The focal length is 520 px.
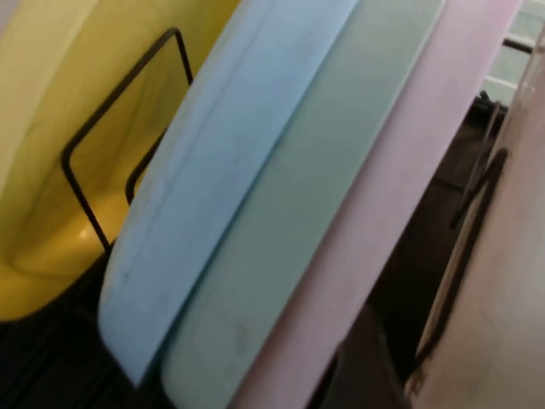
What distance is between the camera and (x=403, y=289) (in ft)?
1.019

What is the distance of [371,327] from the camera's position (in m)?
0.099

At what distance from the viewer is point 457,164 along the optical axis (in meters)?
0.360

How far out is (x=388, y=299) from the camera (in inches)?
12.07

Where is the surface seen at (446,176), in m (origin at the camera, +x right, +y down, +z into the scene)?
(0.117, -0.022, 0.353)

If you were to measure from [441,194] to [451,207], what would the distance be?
11 millimetres

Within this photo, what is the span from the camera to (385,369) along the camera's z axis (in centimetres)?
8.5

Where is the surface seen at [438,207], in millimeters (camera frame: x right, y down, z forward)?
(108, -1, 343)

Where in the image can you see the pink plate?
[400, 196]

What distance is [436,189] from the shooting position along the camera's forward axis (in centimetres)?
35.0

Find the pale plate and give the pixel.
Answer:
[502, 256]

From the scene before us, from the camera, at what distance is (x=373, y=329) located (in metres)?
0.099

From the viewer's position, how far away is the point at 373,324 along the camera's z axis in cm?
10.1
